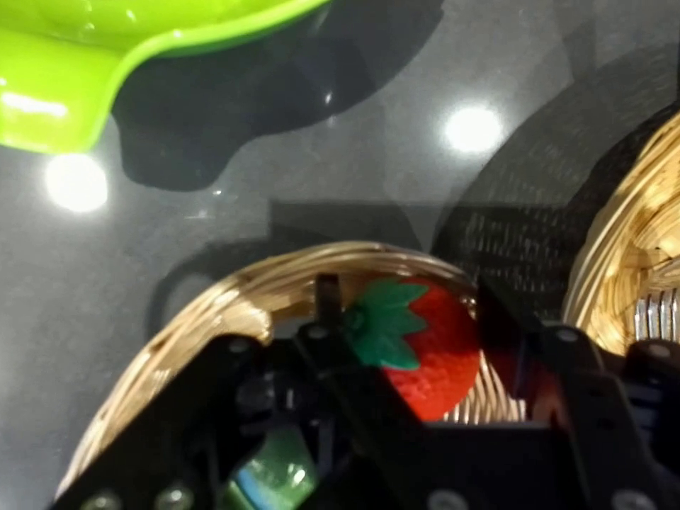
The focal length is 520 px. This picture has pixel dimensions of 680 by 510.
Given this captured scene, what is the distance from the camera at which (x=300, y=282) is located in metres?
0.169

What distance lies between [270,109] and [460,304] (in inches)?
4.16

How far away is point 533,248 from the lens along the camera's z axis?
24.3 centimetres

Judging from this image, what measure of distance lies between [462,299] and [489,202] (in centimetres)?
7.3

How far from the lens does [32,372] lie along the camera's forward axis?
8.03 inches

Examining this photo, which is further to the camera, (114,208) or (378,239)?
(378,239)

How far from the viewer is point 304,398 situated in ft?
0.385

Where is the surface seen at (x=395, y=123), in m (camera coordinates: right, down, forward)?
(0.023, -0.054, 0.216)

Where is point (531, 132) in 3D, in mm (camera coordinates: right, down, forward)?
(83, -54, 230)

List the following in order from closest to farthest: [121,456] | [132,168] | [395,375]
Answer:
[121,456], [395,375], [132,168]

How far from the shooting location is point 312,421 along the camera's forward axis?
0.115 metres

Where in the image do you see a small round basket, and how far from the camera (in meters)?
[353, 249], 0.171 meters

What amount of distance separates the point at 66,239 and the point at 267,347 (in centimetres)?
11.7

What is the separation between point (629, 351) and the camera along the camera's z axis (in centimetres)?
12.6

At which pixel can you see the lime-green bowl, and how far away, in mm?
(28, 107), 117 mm

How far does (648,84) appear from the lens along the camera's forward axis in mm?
236

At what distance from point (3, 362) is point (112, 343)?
0.137ft

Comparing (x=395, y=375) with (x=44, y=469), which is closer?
(x=395, y=375)

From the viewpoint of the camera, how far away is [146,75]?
191 mm
